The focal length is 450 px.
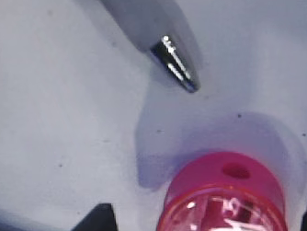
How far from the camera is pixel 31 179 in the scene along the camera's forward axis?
14.5 centimetres

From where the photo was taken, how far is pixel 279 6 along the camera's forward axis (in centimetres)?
10.9

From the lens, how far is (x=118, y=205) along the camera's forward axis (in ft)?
0.470

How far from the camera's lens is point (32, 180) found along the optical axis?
0.145 metres

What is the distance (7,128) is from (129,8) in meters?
0.056

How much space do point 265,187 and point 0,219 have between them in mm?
88

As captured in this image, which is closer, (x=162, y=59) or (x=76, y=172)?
(x=162, y=59)

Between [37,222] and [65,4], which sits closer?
[65,4]

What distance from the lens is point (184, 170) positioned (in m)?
0.129

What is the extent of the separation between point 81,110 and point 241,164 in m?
0.048

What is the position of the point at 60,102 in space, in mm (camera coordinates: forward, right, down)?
(132, -26, -4)

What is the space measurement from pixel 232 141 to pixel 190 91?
0.84 inches

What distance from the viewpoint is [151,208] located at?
0.463 feet

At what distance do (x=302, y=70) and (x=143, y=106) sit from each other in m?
0.045

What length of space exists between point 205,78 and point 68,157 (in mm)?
49

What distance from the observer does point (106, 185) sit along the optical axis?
0.462 ft

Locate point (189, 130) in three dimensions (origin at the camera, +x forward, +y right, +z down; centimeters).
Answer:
(12.8, 1.0, 0.4)

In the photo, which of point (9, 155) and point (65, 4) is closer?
point (65, 4)

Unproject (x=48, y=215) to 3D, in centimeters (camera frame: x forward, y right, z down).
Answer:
(15.0, -3.3, 3.2)

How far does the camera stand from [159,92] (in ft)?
0.409

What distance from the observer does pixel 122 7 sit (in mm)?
108
